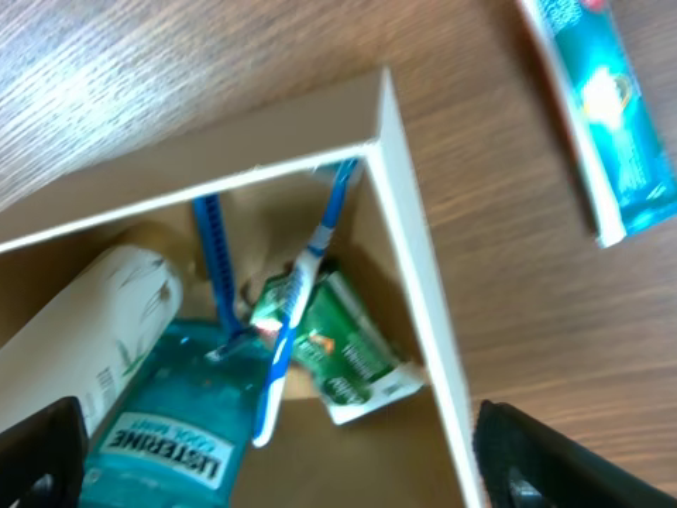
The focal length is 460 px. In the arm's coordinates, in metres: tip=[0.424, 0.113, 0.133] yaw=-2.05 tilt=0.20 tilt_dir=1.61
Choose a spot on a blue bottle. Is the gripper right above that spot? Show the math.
Blue bottle: at (165, 456)
Where the gripper would land: (345, 180)
Error right in the picture: about -0.068 m
Error up in the picture: about -0.105 m
Picture right, in the arm's axes = (cos(yaw), sin(yaw)) = (cos(-2.05), sin(-2.05)) = (-0.461, -0.887)
Picture up, in the arm's axes = (-sin(yaw), cos(yaw)) = (0.887, -0.461)
Move = error right * picture right + error up * picture up = -0.068 * (-0.461, -0.887) + (-0.105) * (0.887, -0.461) = (-0.062, 0.109) m
New position = tip + move = (0.424, 0.113) + (-0.062, 0.109) = (0.362, 0.222) m
Distance to move = sqrt((-0.062)^2 + 0.109^2) = 0.125 m
Lined up (within 0.02 m)? 0.125 >= 0.02, so no
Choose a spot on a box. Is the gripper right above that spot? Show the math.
Box: at (385, 460)
Where the gripper would land: (345, 180)
Error right in the picture: about 0.033 m
Error up in the picture: about -0.140 m
Picture right, in the arm's axes = (cos(yaw), sin(yaw)) = (cos(-2.05), sin(-2.05)) = (-0.461, -0.887)
Picture up, in the arm's axes = (-sin(yaw), cos(yaw)) = (0.887, -0.461)
Move = error right * picture right + error up * picture up = 0.033 * (-0.461, -0.887) + (-0.140) * (0.887, -0.461) = (-0.139, 0.035) m
New position = tip + move = (0.424, 0.113) + (-0.139, 0.035) = (0.285, 0.148) m
Distance to move = sqrt((-0.139)^2 + 0.035^2) = 0.143 m
Lined up (within 0.02 m)? 0.143 >= 0.02, so no
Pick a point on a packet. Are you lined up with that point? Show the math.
Packet: at (636, 192)
Where the gripper would land: (345, 180)
Error right in the picture: about 0.119 m
Error up in the picture: about 0.005 m (as if seen from straight overhead; perspective puts the point's pixel below the landing spot)
Picture right, in the arm's axes = (cos(yaw), sin(yaw)) = (cos(-2.05), sin(-2.05)) = (-0.461, -0.887)
Picture up, in the arm's axes = (-sin(yaw), cos(yaw)) = (0.887, -0.461)
Move = error right * picture right + error up * picture up = 0.119 * (-0.461, -0.887) + 0.005 * (0.887, -0.461) = (-0.050, -0.108) m
New position = tip + move = (0.424, 0.113) + (-0.050, -0.108) = (0.374, 0.005) m
Distance to move = sqrt((-0.050)^2 + (-0.108)^2) = 0.119 m
Lined up (within 0.02 m)? 0.119 >= 0.02, so no
